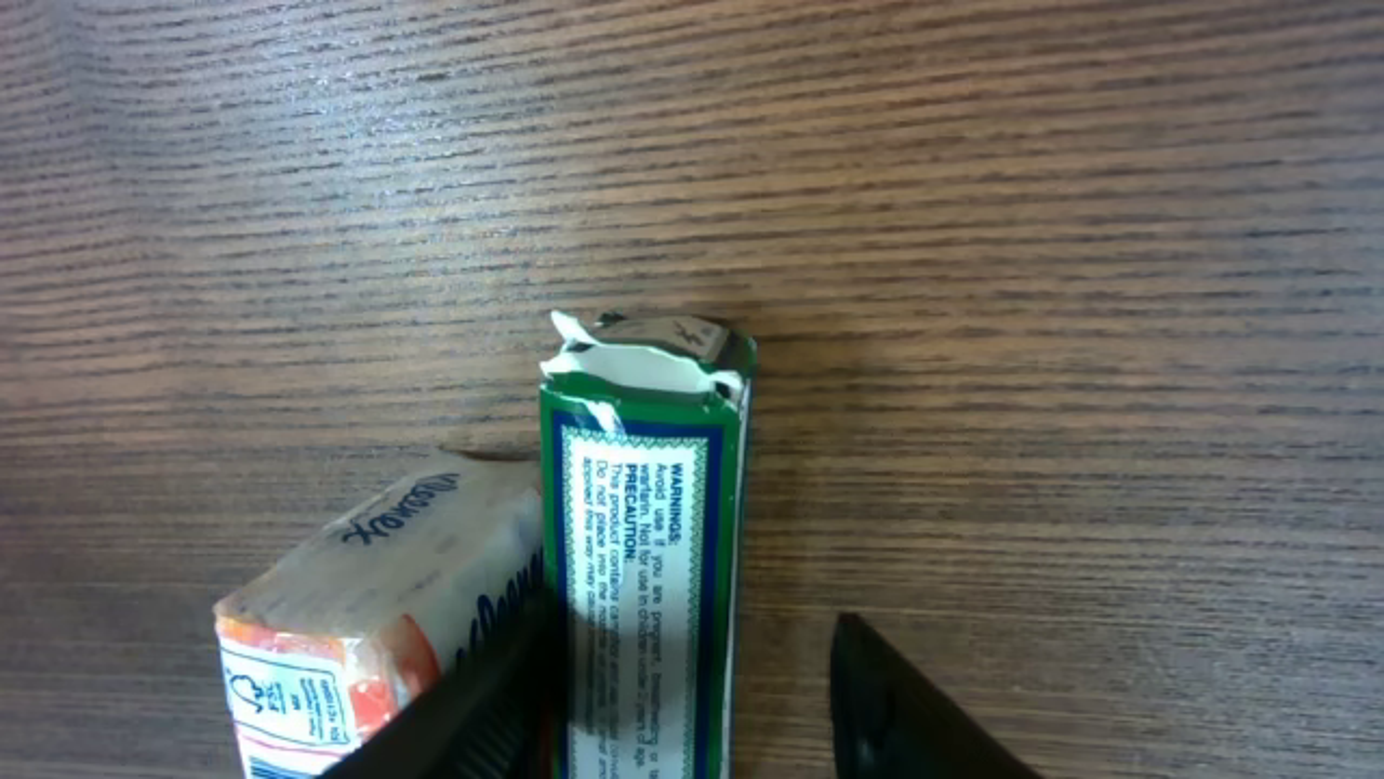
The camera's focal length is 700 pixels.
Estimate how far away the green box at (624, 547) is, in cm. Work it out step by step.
Real span ~ 2.3 cm
Edge pixels: (545, 546), (737, 549)
Apparent span = sqrt((737 - 545)**2 + (549 - 546)**2) = 192 px
Distance = focal length * real span / apparent span = 700 * 2.3 / 192 = 8.4 cm
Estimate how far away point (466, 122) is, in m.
0.11
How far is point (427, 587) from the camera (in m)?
0.08
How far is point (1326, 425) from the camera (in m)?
0.10
